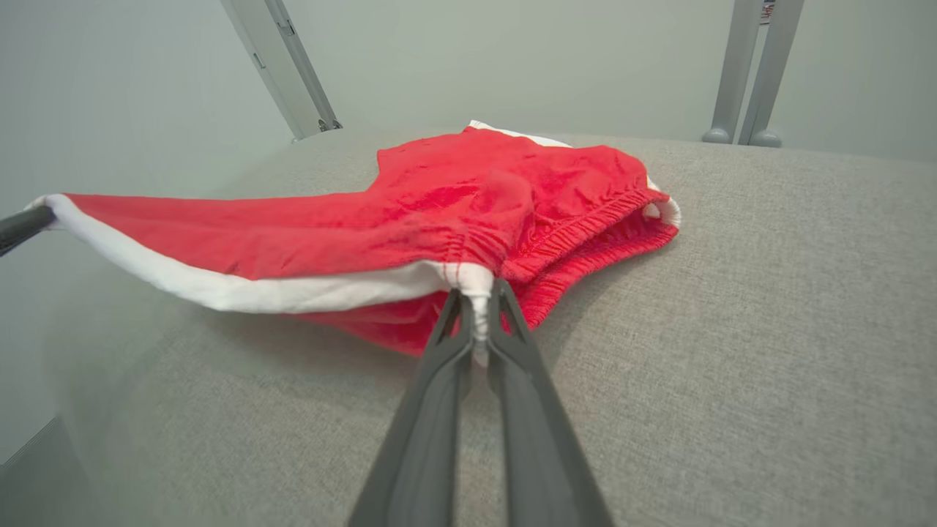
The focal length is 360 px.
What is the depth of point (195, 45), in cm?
77.9
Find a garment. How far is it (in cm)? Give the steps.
Location: (590, 207)
Edge pixels: (159, 287), (669, 199)
Size in pixels = sqrt((669 - 159)^2 + (287 - 199)^2) = 518 px
Physical size: about 27.6 cm
Depth = focal length * physical size / size in pixels = 360 * 27.6 / 518 = 19.2 cm
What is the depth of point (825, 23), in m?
0.427
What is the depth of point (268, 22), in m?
0.921
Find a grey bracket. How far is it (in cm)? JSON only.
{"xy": [743, 42], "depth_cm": 48.5}
